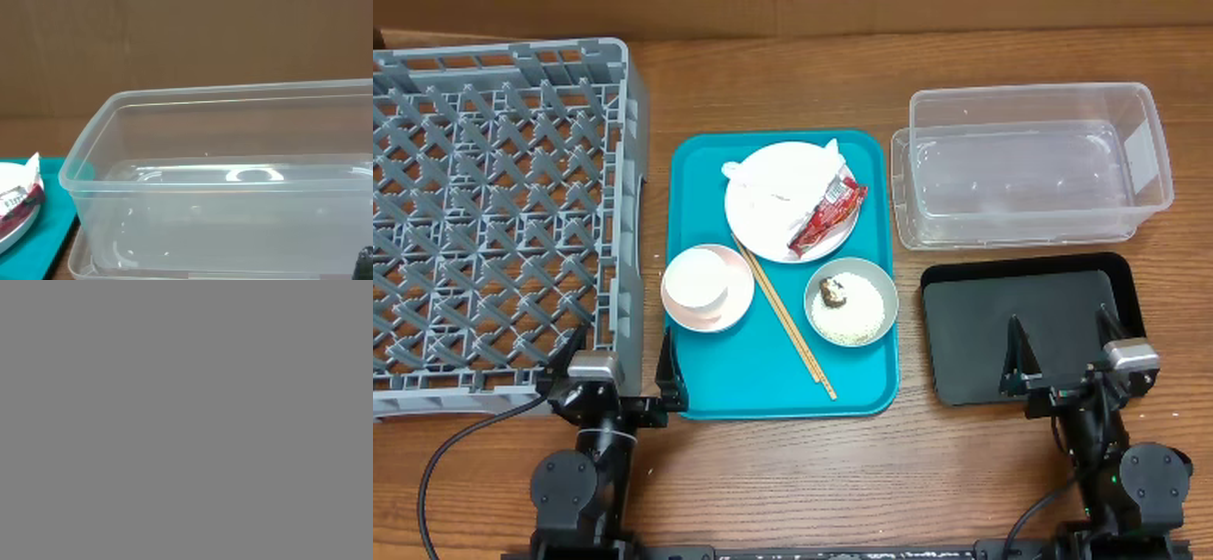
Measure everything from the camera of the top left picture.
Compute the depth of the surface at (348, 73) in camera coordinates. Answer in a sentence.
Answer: The camera sees the surface at (348, 73) at a depth of 58.6 cm.
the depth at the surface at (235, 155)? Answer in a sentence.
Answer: Along the camera's viewing axis, the surface at (235, 155) is 46.9 cm out.
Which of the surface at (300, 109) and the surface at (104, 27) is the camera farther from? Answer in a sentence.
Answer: Of the surface at (300, 109) and the surface at (104, 27), the more remote from the camera is the surface at (104, 27).
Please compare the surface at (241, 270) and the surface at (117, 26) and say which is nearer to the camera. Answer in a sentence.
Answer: When the surface at (241, 270) and the surface at (117, 26) are compared by distance to the camera, the closer is the surface at (241, 270).
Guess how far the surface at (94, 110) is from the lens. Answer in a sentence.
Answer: In camera coordinates, the surface at (94, 110) has a depth of 65.7 cm.
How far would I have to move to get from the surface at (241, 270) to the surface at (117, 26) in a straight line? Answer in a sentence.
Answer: The surface at (117, 26) lies at a distance from the surface at (241, 270) of about 41.0 cm.
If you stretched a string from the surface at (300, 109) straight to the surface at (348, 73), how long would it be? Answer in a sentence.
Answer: A string stretched from the surface at (300, 109) to the surface at (348, 73) would measure 20.6 cm.
